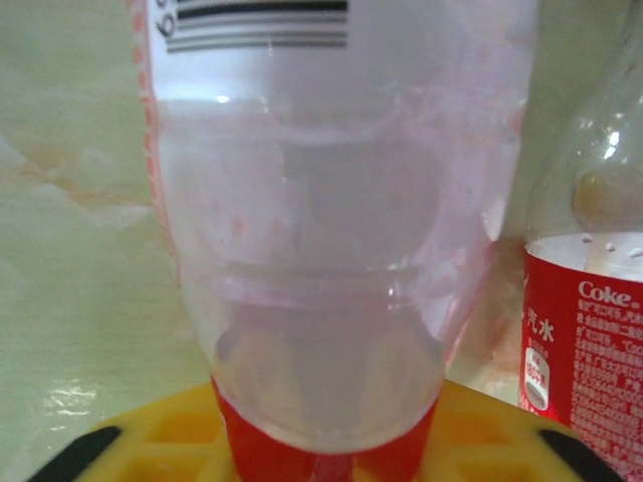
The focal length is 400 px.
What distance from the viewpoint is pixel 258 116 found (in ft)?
0.220

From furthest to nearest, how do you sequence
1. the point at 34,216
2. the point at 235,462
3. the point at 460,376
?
the point at 460,376 → the point at 34,216 → the point at 235,462

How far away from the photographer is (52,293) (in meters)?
0.080

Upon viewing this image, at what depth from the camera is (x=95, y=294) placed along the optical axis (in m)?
0.082

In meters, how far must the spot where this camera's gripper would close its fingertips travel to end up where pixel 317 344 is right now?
0.039

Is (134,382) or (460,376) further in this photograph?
(460,376)

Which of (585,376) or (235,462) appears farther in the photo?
(585,376)

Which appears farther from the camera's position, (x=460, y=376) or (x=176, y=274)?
(x=460, y=376)

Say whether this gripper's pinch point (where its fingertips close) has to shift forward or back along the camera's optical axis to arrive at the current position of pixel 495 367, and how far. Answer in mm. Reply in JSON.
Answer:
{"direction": "forward", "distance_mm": 21}

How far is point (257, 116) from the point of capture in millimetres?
67

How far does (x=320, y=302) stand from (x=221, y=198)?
0.025 meters

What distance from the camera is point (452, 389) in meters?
0.078

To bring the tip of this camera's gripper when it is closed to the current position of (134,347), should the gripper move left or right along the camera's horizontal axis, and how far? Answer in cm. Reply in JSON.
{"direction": "left", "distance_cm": 4.2}

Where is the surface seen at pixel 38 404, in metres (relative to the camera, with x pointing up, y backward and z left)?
(-0.034, -0.082, 0.060)

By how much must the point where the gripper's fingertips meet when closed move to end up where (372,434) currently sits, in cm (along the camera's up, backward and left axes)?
(0.1, 3.7, -0.6)

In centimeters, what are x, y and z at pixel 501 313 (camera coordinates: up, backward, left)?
(-2.1, -11.4, -5.2)

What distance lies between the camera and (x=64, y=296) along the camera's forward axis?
8.1 cm

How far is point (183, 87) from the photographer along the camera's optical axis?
0.231 feet

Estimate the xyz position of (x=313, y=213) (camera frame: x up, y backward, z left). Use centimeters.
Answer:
(0.4, -6.5, 0.1)

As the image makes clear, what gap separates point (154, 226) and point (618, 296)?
0.305 ft

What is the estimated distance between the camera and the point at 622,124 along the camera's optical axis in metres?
0.114

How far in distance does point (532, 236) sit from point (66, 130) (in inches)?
4.36

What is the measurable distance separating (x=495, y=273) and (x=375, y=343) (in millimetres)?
64

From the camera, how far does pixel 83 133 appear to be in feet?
0.253

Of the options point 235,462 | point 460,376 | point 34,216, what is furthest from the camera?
point 460,376

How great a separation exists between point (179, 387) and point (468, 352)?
0.256 feet
